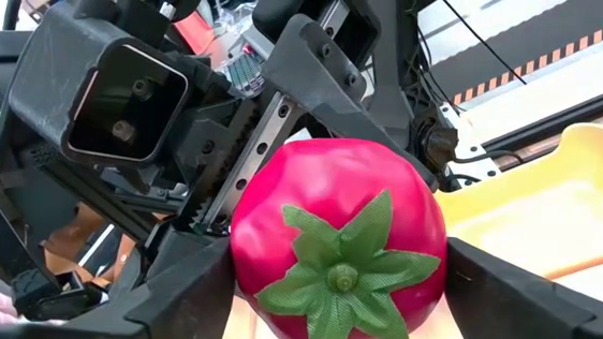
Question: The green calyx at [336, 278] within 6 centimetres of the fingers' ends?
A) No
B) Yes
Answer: B)

